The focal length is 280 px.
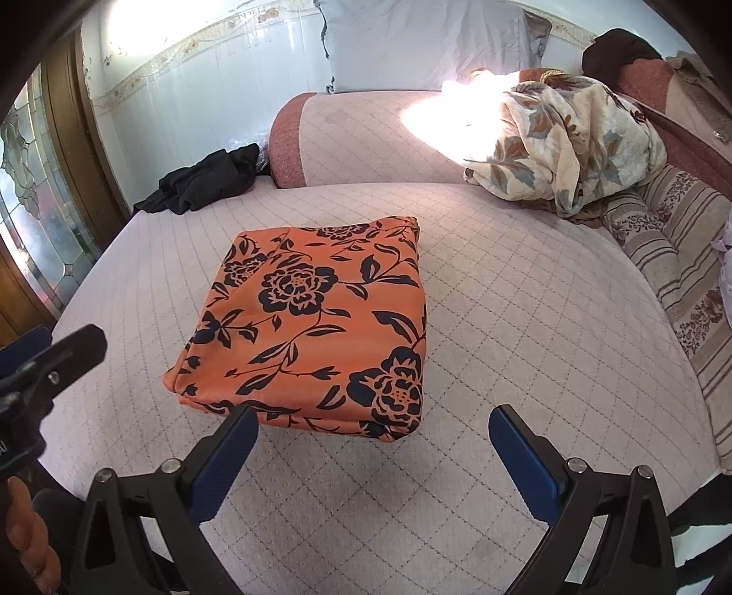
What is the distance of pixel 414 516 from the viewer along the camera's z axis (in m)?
0.197

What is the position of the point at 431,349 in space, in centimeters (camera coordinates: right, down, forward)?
(6.5, 3.7, 30.5)

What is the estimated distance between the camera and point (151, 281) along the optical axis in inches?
15.38

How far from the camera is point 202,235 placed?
18.59 inches

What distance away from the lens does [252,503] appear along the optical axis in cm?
19.7

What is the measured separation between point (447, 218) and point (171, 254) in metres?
0.543

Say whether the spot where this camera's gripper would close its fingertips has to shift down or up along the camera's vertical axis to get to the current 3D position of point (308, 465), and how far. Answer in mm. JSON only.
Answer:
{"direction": "down", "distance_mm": 98}

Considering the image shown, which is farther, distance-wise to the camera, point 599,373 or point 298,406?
point 599,373

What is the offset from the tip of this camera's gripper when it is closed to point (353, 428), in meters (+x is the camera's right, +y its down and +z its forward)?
(-0.015, 0.046, 0.067)

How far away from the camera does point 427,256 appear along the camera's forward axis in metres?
0.425

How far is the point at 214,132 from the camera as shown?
78.6 centimetres

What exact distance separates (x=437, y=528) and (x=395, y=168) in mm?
698

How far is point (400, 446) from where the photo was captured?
238 mm

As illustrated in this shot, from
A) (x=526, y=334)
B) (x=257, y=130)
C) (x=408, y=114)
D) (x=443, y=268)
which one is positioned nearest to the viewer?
(x=526, y=334)

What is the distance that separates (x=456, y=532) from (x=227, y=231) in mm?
580

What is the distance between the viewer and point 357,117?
22.54 inches

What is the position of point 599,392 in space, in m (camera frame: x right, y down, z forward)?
(0.286, 0.097, 0.264)

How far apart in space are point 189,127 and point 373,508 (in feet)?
4.208

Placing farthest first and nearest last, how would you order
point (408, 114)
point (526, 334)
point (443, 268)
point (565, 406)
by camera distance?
point (408, 114) > point (443, 268) > point (526, 334) > point (565, 406)

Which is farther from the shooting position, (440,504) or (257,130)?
(257,130)

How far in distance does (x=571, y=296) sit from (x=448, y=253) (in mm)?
220

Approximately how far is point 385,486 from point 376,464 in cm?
2.3

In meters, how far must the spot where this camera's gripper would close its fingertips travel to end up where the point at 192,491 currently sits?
0.091

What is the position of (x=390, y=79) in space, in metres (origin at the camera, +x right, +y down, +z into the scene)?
(0.047, -0.655, 0.582)

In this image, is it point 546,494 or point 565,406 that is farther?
point 565,406

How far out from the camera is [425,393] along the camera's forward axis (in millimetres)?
272

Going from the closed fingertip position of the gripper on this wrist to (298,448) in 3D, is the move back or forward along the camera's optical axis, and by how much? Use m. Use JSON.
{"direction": "forward", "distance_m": 0.105}
